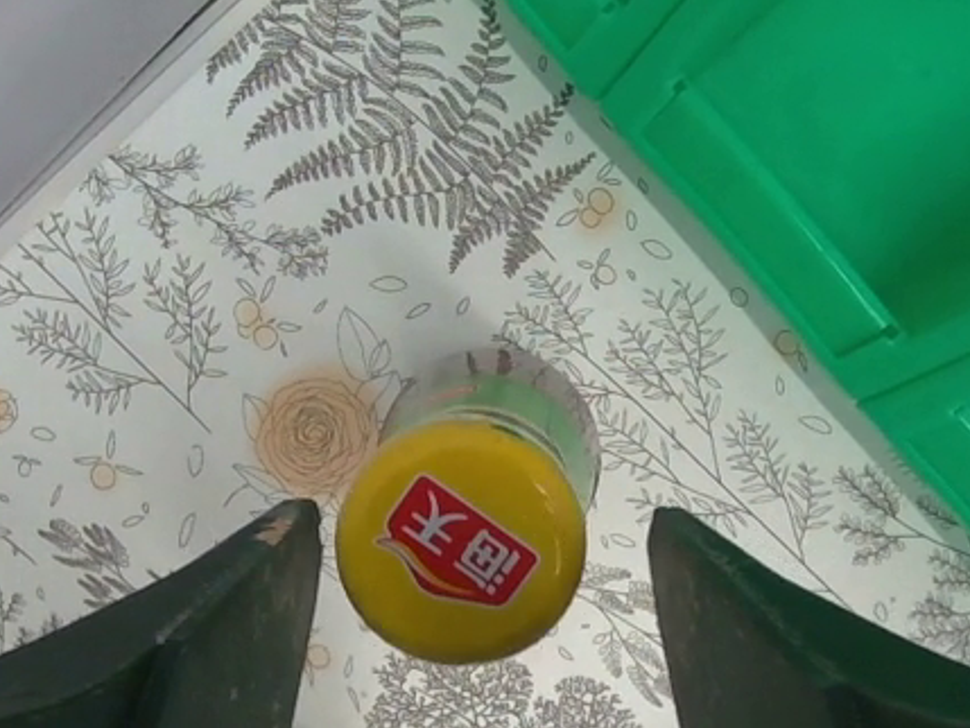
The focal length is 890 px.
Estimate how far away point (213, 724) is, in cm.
10.0
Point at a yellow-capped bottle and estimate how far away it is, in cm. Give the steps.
Location: (460, 523)
Edge pixels: (374, 455), (585, 561)
Apparent size = √((585 - 374)² + (561 - 455)²) = 236 px
True size ≈ 3.1 cm
Depth = focal length · true size / apparent size = 890 · 3.1 / 236 = 11.7 cm
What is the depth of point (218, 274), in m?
0.302
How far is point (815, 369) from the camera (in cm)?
29.8
